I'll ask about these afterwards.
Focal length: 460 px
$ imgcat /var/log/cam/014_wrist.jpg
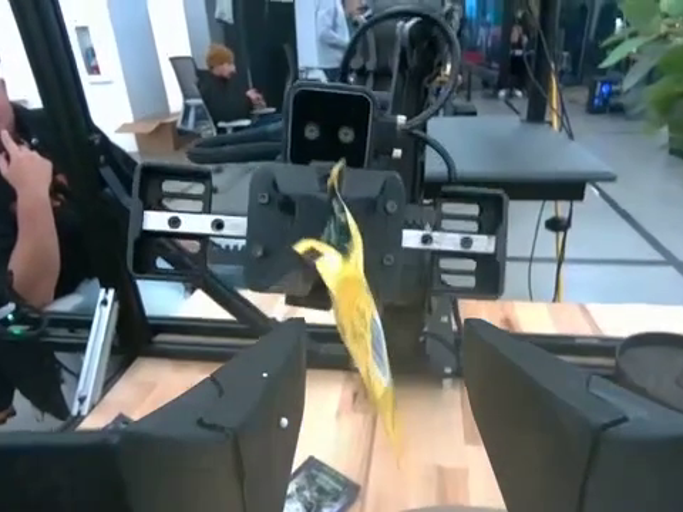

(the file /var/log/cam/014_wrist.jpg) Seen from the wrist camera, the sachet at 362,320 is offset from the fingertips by 0.6 centimetres left.
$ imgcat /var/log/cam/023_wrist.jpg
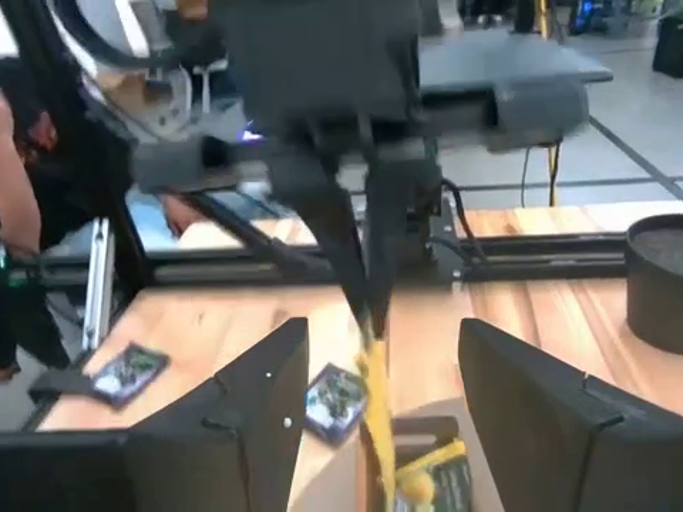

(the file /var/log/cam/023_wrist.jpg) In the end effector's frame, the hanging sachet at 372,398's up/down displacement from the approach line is 5.8 centimetres down.
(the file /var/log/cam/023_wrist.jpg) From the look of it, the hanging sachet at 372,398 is 17.8 centimetres from the camera.
